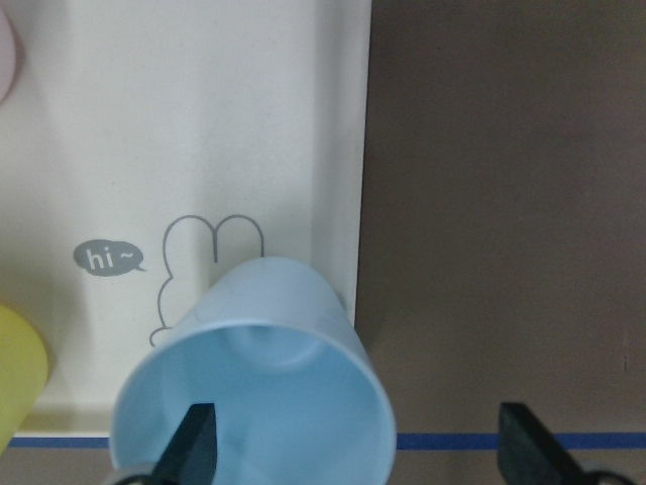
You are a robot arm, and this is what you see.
Q: distance from the spot at pixel [515, 248] to the spot at pixel [419, 72]? [m]
A: The distance separating the spot at pixel [515, 248] and the spot at pixel [419, 72] is roughly 0.085m.
Q: Camera-wise, the spot at pixel [509, 284] or the spot at pixel [419, 72], which is closer?
A: Of the two, the spot at pixel [509, 284] and the spot at pixel [419, 72], the one nearest the camera is the spot at pixel [419, 72].
Q: How far does the camera sit from the spot at pixel [563, 201]? [m]
A: Judging by eye, the spot at pixel [563, 201] is 0.198m from the camera.
Q: Range to the spot at pixel [460, 290]? [m]
A: The image puts the spot at pixel [460, 290] at a depth of 0.208m.
Q: Looking at this photo, what's the depth of the spot at pixel [515, 248]? [m]
A: The camera is separated from the spot at pixel [515, 248] by 0.203m.
Q: What's the z-distance of the spot at pixel [97, 374] from the camera? [m]
A: The z-distance from the camera to the spot at pixel [97, 374] is 0.211m.
